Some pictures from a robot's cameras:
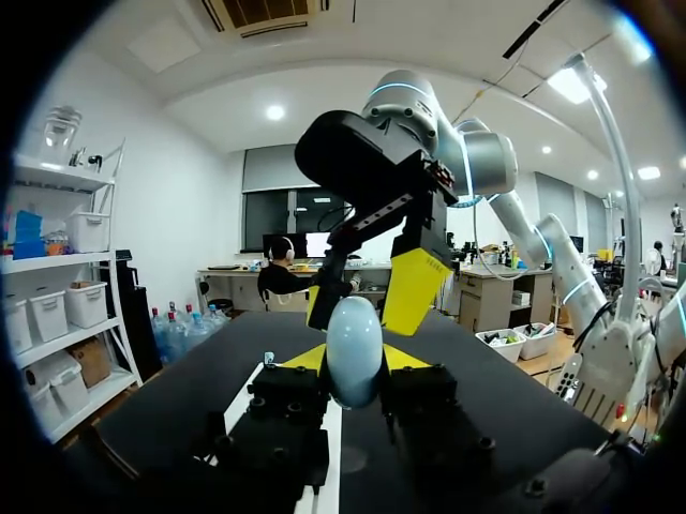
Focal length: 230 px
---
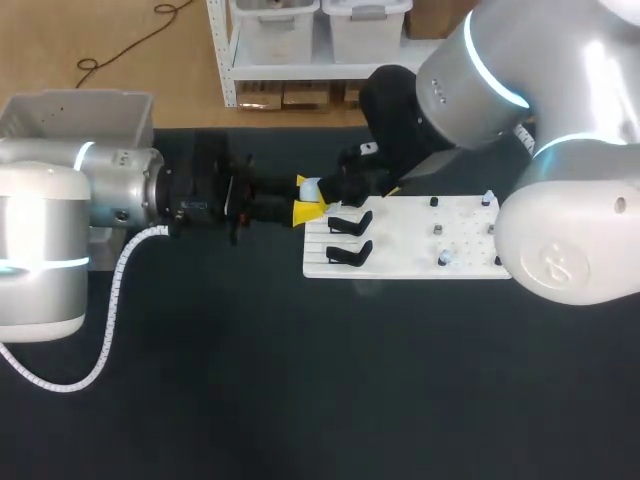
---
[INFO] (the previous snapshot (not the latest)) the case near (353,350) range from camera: 0.1 meters
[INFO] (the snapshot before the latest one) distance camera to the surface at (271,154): 3.0 meters
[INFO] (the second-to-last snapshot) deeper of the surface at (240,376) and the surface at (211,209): the surface at (211,209)
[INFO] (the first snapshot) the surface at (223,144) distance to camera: 2.5 meters
